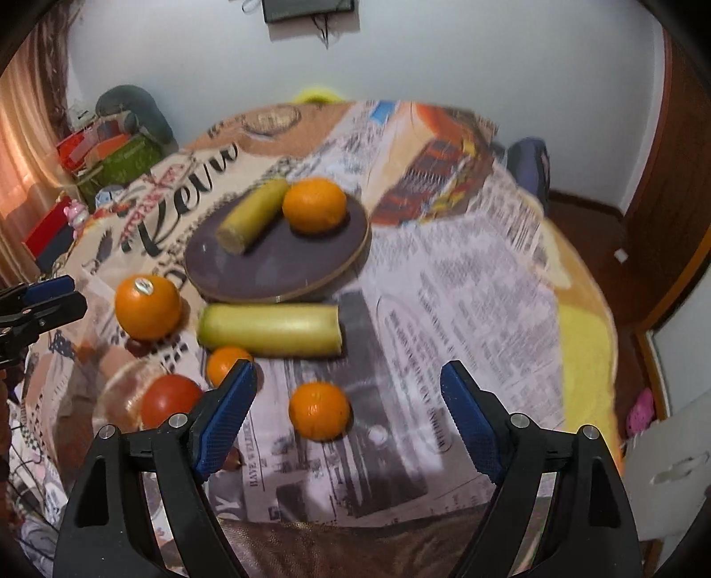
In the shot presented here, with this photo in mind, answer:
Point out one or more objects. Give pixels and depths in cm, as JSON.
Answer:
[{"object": "orange", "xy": [314, 204], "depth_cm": 24.9}, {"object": "small mandarin", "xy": [319, 411], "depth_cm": 14.6}, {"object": "red tomato", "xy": [171, 400], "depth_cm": 12.9}, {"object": "longer yellow-green stalk", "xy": [271, 329], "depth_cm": 18.1}, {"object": "yellow cut stalk", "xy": [251, 215], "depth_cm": 26.1}, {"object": "dark round plate", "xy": [284, 271], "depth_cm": 24.8}]

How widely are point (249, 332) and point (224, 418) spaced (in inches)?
4.32

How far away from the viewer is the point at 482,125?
1.642ft

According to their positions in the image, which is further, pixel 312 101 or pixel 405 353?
pixel 312 101

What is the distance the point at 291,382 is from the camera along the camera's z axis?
0.183 meters

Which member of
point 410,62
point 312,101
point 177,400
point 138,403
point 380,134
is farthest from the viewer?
point 312,101

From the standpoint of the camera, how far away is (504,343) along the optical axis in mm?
186

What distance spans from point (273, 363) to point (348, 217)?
0.546ft

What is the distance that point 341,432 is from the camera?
0.161 meters

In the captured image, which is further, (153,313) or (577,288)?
(577,288)

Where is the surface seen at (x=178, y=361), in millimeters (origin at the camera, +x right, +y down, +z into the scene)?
(-138, 54, 190)

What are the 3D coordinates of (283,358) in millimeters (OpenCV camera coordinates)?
(-46, 46, 194)

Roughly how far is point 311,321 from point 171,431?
12.7 cm

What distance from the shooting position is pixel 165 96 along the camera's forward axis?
97.9 centimetres

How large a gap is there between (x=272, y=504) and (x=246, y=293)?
0.539ft

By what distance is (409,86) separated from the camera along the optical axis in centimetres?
98.8

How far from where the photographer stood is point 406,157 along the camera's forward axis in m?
0.367

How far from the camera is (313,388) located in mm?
154
